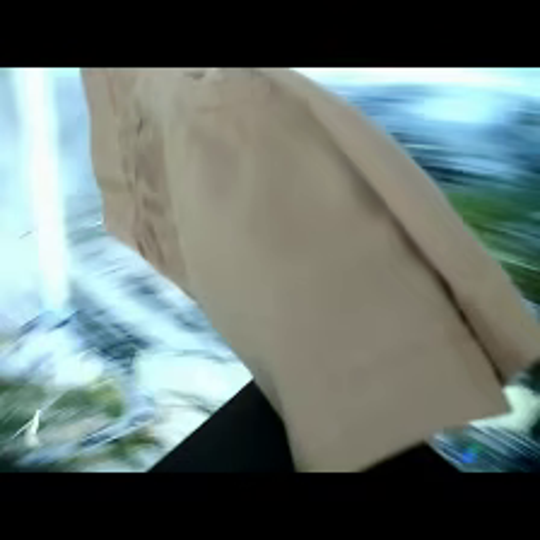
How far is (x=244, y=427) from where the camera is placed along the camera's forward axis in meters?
0.12

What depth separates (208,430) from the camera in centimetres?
11.6

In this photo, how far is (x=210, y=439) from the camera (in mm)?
111

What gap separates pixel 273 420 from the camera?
11.8 cm
